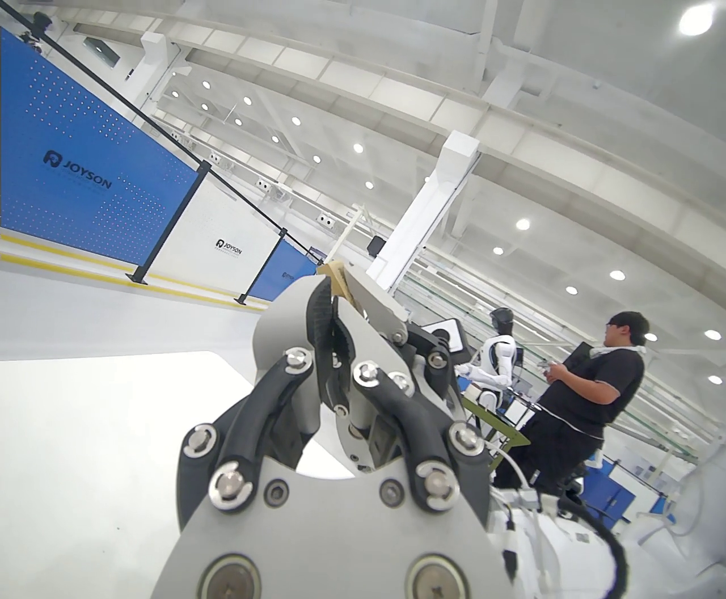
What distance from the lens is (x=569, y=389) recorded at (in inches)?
56.73

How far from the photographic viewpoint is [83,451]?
285 mm

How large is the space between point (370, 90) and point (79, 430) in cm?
653.2

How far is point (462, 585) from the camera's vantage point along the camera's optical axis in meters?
0.05

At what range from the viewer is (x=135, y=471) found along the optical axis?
0.31 meters

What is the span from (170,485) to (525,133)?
5.86 m

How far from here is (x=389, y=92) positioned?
5.11 metres

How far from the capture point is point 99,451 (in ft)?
0.98

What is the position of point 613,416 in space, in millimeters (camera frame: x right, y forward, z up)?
(1436, 1333, -600)

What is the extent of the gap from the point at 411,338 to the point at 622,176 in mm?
5922

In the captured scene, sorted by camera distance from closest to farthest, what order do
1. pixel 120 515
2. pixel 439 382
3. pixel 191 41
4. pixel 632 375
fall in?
pixel 439 382 < pixel 120 515 < pixel 632 375 < pixel 191 41

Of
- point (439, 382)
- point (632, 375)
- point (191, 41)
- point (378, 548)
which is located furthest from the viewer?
point (191, 41)

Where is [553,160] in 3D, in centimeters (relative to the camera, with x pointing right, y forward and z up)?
(333.2, 409.3, 224.9)

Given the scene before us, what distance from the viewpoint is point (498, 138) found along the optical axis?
4.31 m

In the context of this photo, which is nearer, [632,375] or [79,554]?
[79,554]

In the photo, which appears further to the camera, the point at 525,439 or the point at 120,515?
the point at 525,439

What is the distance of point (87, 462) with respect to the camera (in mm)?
278

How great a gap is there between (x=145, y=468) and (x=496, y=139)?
18.609 ft

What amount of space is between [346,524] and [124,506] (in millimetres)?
351

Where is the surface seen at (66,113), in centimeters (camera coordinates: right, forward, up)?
(-159.2, 138.2, 109.1)

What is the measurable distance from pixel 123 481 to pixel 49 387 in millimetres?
164

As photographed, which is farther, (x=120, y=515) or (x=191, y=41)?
(x=191, y=41)

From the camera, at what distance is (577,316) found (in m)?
6.64
